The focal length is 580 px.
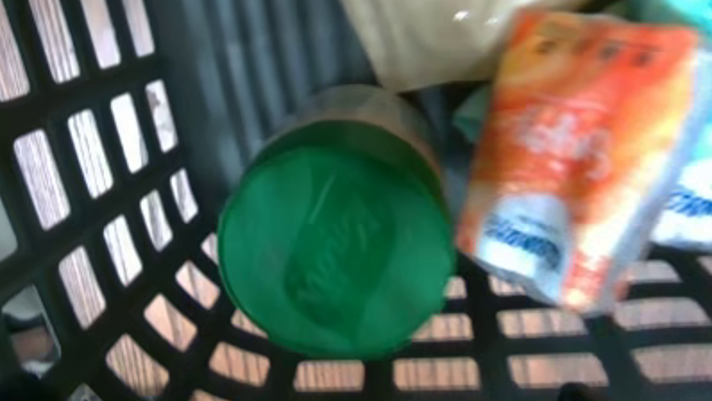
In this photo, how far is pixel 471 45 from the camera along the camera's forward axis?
187 mm

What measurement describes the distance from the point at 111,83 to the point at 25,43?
0.121 ft

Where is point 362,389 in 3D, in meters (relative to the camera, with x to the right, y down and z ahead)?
(0.002, 0.060, 0.185)

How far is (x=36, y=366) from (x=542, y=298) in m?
0.139

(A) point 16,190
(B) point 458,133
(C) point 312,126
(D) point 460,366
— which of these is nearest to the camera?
(A) point 16,190

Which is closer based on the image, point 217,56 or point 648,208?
point 648,208

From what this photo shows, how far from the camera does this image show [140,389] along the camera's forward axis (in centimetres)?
16.7

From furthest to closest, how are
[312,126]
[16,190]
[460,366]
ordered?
1. [460,366]
2. [312,126]
3. [16,190]

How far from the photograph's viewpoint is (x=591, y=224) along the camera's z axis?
0.510ft

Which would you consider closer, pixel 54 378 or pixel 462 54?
pixel 54 378

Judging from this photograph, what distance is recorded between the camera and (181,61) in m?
0.221

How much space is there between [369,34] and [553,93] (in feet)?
0.240

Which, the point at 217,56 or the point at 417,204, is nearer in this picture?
the point at 417,204

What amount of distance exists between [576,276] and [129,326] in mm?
131

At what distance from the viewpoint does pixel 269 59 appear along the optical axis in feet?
0.739

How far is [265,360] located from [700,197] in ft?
0.465

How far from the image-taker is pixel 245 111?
0.764ft

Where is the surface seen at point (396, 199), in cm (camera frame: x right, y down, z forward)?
(1.0, 0.0, 15.3)

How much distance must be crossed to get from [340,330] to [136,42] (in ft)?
0.398

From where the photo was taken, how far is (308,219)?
156 mm

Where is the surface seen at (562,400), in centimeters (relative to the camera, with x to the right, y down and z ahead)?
(3.3, 3.2, 9.6)

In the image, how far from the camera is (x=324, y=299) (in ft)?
0.537

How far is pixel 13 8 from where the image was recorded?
0.471ft
